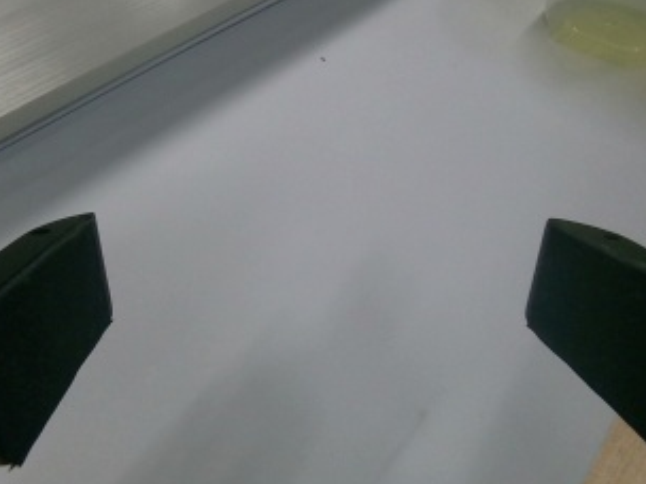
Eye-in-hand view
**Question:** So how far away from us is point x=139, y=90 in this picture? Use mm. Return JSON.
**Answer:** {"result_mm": 218}

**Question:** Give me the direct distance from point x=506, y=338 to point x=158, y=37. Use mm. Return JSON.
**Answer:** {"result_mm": 202}

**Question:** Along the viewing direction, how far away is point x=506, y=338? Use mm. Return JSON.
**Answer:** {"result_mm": 163}

